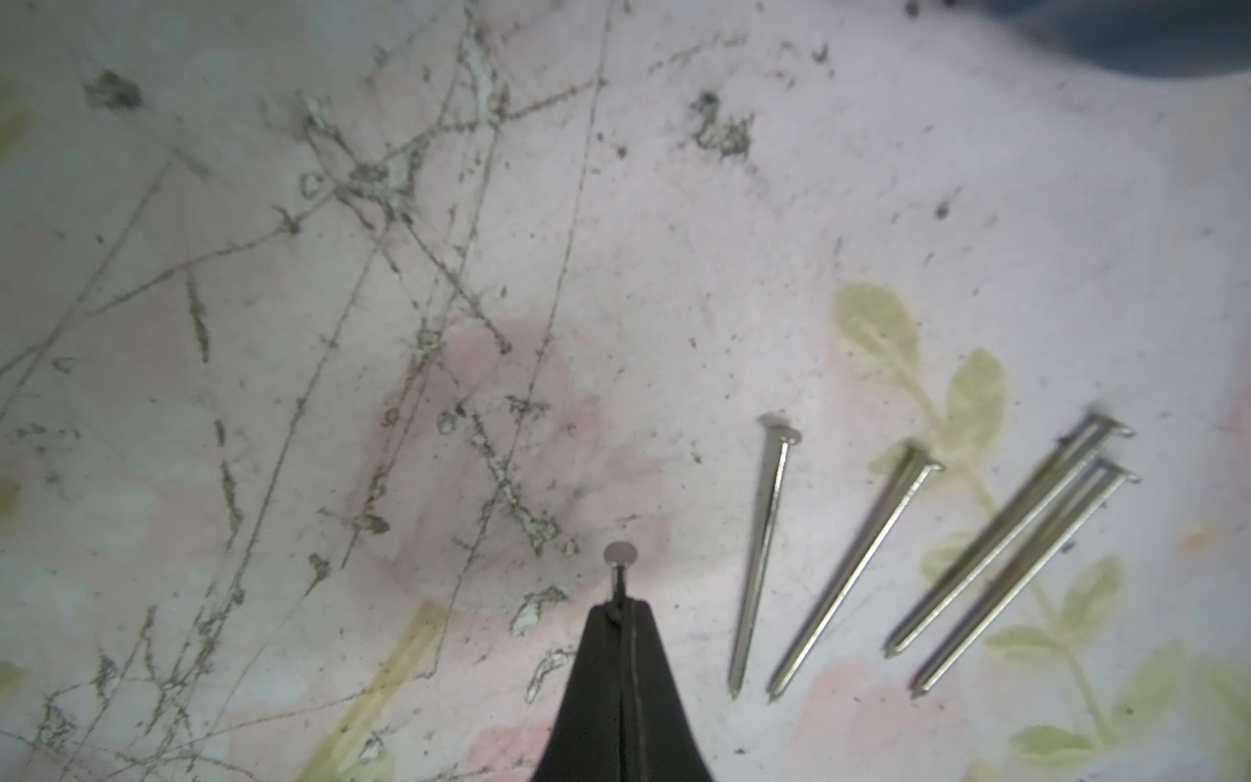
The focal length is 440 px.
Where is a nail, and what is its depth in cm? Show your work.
Pixel: (919, 465)
Edge pixels: (787, 652), (928, 455)
Size in pixels = √((928 − 787)² + (652 − 455)²) = 242 px
True size ≈ 6.0 cm
Depth = focal length × true size ÷ size in pixels = 440 × 6.0 ÷ 242 = 10.9 cm
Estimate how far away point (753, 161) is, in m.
0.085
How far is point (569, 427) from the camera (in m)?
0.099
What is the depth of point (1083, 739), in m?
0.129
